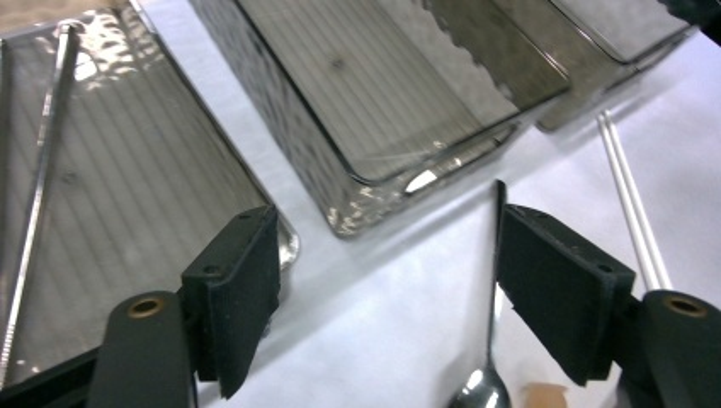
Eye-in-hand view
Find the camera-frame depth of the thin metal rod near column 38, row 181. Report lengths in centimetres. 21 centimetres
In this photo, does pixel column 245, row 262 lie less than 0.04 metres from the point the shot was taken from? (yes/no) no
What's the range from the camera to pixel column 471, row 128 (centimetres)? 29 centimetres
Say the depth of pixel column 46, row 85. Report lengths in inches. 9 inches
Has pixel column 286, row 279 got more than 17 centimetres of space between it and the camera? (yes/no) yes
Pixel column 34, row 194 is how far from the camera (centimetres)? 21 centimetres
